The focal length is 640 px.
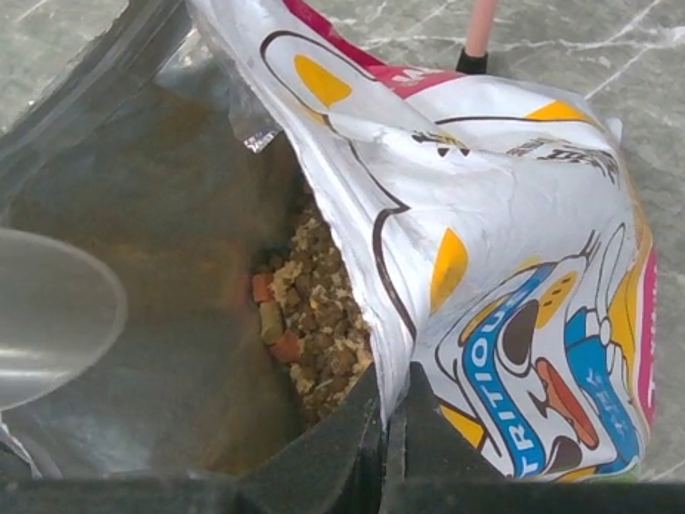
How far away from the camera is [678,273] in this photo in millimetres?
402

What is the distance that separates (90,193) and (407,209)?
0.111m

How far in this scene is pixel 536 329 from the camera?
179mm

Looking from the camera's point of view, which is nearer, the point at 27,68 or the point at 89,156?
the point at 89,156

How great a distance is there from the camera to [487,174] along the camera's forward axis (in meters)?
0.154

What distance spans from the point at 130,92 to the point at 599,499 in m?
0.179

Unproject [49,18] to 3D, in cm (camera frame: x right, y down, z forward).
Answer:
(-19.3, -15.8, 46.0)

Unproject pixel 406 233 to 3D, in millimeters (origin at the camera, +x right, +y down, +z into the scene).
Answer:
(13, -5, 132)

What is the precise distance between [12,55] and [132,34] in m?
0.339

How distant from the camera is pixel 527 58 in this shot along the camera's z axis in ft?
1.402

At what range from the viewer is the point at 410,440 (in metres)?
0.092

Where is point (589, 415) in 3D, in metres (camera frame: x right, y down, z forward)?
(0.079, 0.051, 0.196)

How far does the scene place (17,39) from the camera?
1.510 ft

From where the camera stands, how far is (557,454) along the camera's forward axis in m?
0.185

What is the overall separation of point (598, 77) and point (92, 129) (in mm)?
346

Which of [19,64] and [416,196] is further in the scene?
[19,64]

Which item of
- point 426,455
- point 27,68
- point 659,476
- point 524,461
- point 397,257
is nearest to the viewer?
point 426,455

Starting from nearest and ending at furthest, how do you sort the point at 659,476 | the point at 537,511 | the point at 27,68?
the point at 537,511
the point at 659,476
the point at 27,68

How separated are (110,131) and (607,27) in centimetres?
35.9

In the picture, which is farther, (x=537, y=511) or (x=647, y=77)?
(x=647, y=77)

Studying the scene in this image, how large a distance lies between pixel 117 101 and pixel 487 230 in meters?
0.109

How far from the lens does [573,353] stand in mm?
191

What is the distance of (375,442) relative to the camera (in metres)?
0.094
